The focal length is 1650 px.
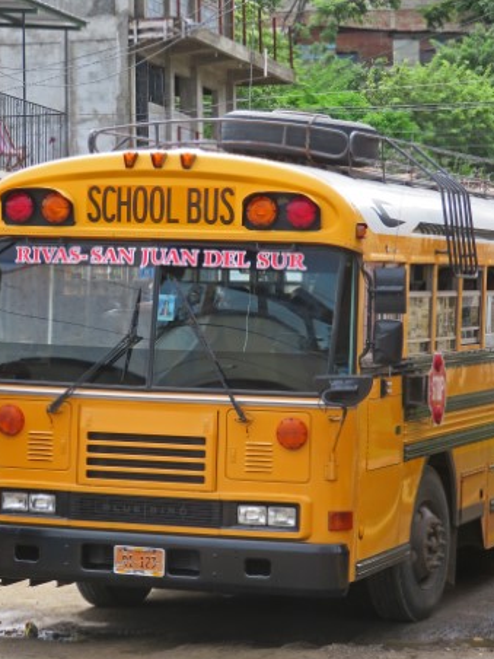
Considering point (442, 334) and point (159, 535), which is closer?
point (159, 535)

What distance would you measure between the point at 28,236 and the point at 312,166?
183 centimetres

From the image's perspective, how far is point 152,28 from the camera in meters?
34.1

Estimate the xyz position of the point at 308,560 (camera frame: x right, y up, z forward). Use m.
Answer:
(0.34, -1.29, 9.22)

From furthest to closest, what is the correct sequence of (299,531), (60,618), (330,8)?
(330,8) → (60,618) → (299,531)

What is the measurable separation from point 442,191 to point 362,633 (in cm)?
316

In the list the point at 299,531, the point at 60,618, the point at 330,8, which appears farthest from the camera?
the point at 330,8

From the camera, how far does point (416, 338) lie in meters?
10.7

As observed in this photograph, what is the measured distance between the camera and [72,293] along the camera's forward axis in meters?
9.77

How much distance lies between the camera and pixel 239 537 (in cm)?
934

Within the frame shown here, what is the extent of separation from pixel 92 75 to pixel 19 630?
25.4 metres

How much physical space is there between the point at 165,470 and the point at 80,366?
81 centimetres

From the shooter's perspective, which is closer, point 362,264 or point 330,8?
point 362,264

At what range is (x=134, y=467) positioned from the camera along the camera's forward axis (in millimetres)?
9556

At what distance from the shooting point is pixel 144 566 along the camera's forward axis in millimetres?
9471

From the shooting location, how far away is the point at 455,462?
37.6 ft

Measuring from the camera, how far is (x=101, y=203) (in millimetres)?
9850

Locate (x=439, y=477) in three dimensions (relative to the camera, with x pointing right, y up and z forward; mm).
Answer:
(1319, -1014, 11308)

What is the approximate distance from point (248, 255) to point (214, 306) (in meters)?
0.35

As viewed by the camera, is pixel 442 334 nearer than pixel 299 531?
No

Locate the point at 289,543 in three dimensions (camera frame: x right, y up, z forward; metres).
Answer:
(0.24, -1.20, 9.30)

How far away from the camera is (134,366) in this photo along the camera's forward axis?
379 inches

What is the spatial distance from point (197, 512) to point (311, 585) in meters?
0.78
